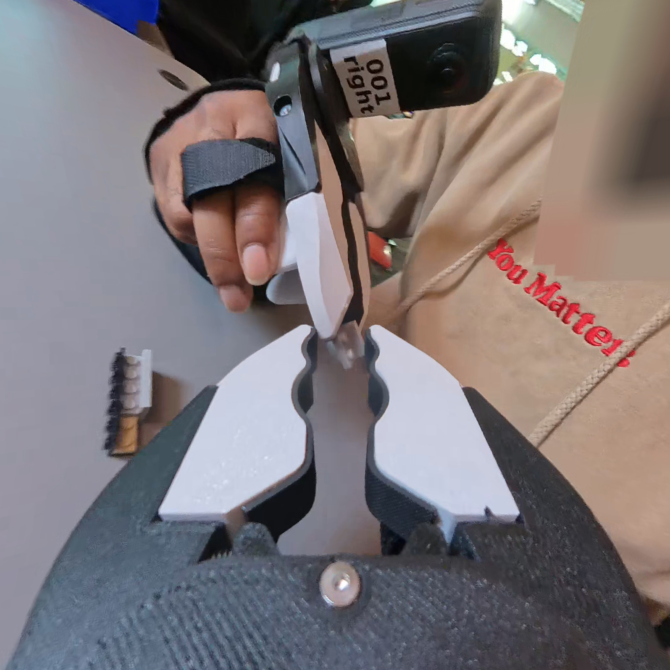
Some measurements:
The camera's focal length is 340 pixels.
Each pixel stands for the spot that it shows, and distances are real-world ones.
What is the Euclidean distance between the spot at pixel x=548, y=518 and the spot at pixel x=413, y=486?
1.0 inches
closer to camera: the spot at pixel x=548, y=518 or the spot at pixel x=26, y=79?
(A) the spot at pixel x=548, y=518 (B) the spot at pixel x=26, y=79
(A)
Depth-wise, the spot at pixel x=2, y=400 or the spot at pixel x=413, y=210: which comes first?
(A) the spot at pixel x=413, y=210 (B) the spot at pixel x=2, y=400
(B)
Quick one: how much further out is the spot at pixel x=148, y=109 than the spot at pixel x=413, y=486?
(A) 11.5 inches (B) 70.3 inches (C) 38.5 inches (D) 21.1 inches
(A)
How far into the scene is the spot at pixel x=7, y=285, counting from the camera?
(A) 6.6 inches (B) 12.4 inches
(A)
